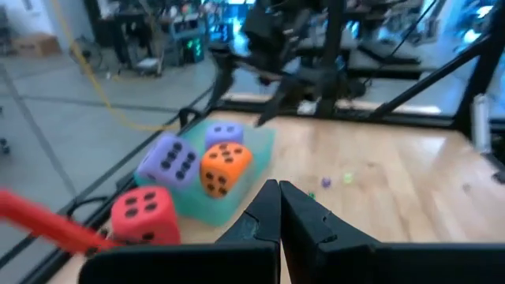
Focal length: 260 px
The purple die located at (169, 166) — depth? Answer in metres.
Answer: 0.410 m
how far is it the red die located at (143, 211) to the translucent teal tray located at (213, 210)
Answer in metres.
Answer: 0.113 m
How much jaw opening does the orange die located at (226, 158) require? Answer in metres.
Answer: 0.102 m
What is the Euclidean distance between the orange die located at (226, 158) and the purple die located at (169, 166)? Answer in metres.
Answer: 0.096 m
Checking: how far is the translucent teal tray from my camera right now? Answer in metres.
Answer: 0.402 m
